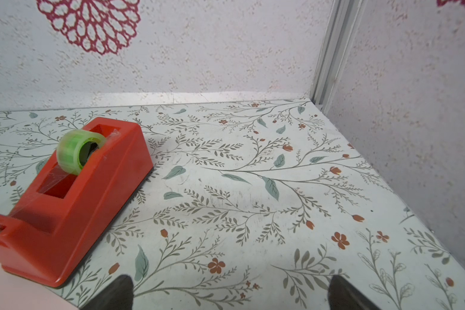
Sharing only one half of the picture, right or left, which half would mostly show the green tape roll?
left
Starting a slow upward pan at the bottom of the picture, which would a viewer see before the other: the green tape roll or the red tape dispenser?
the red tape dispenser
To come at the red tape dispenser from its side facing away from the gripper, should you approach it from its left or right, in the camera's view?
left
